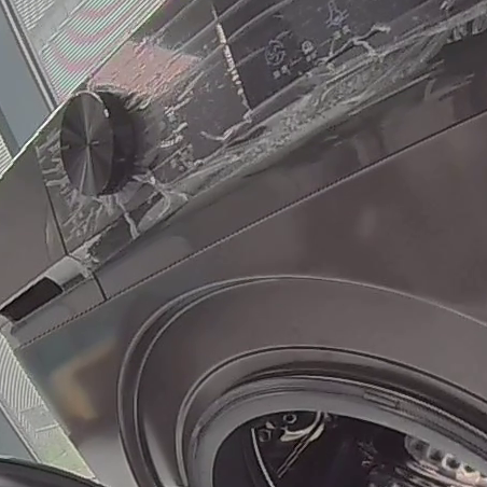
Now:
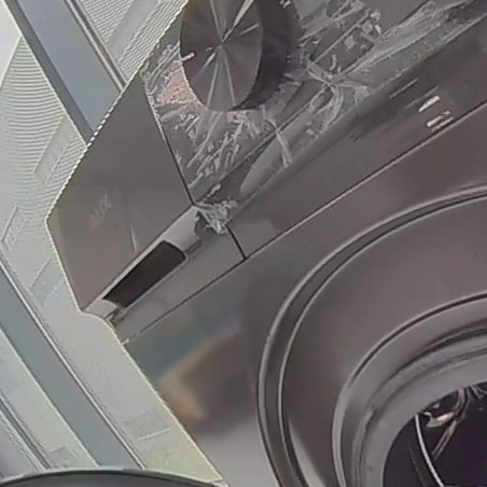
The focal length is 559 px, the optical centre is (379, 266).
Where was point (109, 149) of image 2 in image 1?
[10, 193]
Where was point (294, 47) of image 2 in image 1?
[139, 157]
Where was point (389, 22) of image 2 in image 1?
[198, 154]
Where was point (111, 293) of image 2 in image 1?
[3, 310]
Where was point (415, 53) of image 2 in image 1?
[217, 178]
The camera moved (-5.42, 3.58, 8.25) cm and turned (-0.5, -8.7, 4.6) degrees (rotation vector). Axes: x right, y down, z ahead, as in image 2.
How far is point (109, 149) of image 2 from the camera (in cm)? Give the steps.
In image 1: (10, 193)
Lens distortion: too large to triangulate
Depth by eye ≈ 32.3 cm
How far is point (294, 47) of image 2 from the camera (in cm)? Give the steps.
In image 1: (139, 157)
Lens distortion: too large to triangulate
Depth by eye ≈ 21.6 cm
